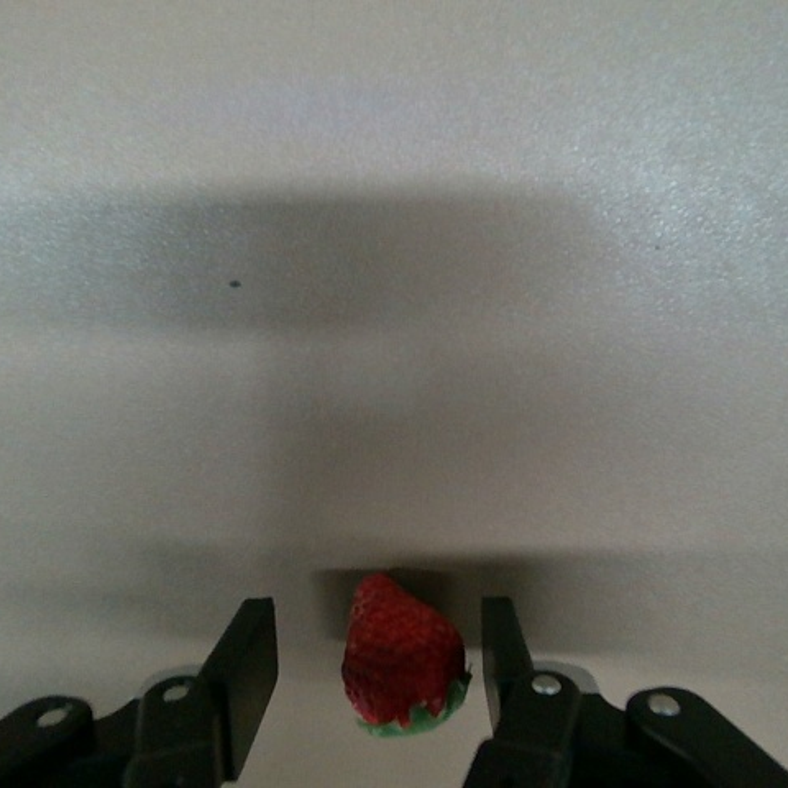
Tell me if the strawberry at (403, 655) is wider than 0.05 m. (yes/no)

No

